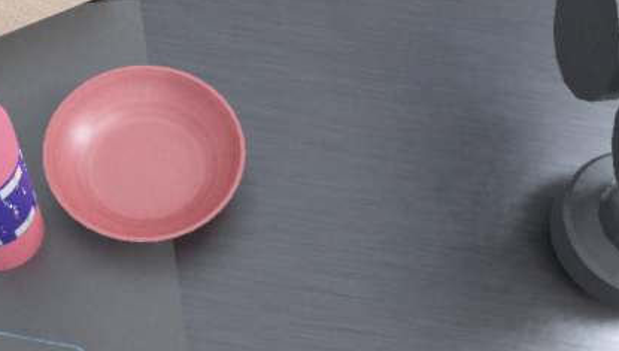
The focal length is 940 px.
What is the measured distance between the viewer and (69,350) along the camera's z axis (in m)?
0.624

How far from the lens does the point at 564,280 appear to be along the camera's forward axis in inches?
27.73

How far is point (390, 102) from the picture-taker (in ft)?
2.489

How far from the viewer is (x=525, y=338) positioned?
0.679 m

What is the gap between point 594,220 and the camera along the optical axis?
0.690 meters

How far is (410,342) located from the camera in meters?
0.667

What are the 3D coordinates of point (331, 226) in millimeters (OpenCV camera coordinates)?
(17, 38, 702)

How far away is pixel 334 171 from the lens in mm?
724

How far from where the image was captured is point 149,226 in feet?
2.196

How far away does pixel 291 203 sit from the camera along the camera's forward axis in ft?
2.317
